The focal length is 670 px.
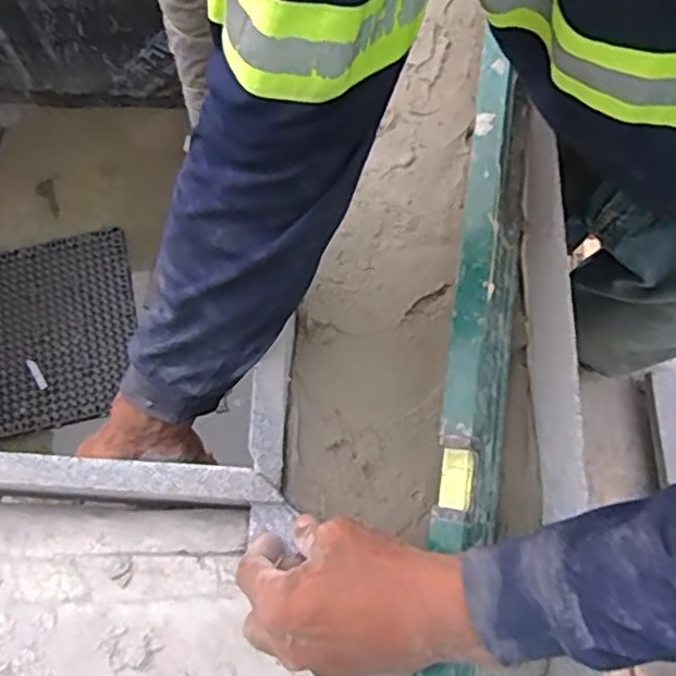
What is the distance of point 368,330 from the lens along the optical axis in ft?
1.592

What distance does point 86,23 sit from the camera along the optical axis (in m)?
1.586

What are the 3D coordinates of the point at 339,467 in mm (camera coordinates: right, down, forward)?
(0, 88, 458)

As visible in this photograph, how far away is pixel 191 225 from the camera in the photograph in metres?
0.379

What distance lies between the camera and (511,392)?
466mm

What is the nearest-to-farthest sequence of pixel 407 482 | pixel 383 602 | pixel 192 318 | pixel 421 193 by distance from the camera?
1. pixel 383 602
2. pixel 192 318
3. pixel 407 482
4. pixel 421 193

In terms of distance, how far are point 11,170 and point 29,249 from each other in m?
0.262

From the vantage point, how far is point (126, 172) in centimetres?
182.0

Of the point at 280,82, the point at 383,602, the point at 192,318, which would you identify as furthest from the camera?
the point at 192,318

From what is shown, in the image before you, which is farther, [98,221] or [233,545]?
[98,221]

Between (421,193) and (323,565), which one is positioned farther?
(421,193)

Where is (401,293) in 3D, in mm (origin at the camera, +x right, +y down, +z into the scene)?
(46, -33, 495)

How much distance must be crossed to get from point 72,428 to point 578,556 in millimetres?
1499

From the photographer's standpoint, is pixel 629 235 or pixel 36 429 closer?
pixel 629 235

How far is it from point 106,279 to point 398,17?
1.555 metres

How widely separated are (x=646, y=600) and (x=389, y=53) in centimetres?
26.0

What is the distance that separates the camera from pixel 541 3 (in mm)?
322

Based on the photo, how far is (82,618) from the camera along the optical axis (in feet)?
1.495

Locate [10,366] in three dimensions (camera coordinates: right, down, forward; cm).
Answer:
(-81.0, 6.9, 161.8)

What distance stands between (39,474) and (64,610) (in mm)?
106

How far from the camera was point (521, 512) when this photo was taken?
1.455 feet

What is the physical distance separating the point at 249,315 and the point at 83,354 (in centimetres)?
137.1

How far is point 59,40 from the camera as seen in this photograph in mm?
1644
